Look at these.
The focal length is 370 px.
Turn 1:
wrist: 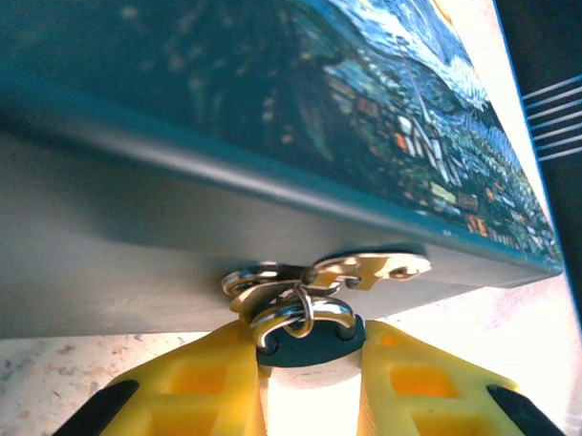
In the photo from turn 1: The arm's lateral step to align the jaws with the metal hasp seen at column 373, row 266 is 13 millimeters right.
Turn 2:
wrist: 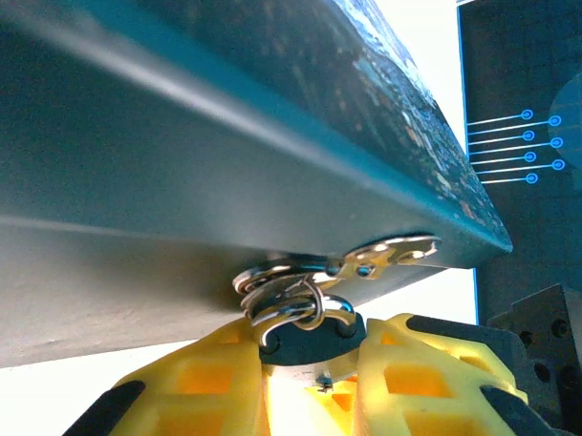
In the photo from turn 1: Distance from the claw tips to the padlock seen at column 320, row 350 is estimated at 17 millimeters.
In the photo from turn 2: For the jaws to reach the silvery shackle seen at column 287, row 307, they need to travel 5 millimeters left, 21 millimeters up and 11 millimeters back.
